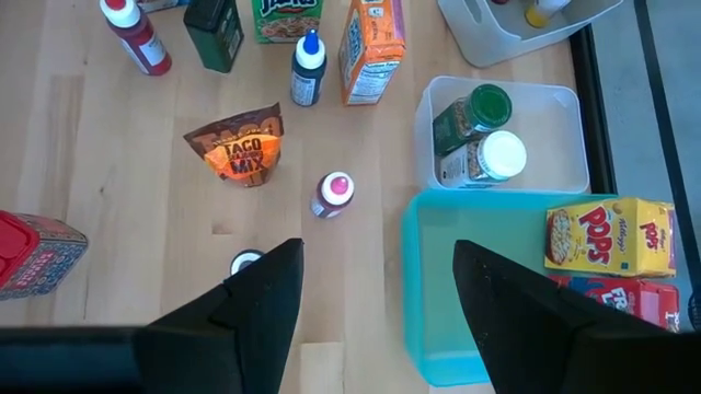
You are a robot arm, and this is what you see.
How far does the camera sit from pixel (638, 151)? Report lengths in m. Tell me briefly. Around 1.535 m.
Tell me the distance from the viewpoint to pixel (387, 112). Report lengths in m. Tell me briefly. Around 0.439 m.
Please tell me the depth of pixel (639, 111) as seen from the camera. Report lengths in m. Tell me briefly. About 1.577 m.
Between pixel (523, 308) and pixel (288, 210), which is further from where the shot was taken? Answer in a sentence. The more distant is pixel (288, 210).
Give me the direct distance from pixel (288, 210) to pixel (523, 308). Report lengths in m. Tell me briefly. 0.341 m or so.
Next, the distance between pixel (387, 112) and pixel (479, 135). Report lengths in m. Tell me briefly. Roughly 0.126 m.
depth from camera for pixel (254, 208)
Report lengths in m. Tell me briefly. Looks like 0.390 m.
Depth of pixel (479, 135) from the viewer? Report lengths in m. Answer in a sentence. The camera is 0.353 m from pixel (479, 135).
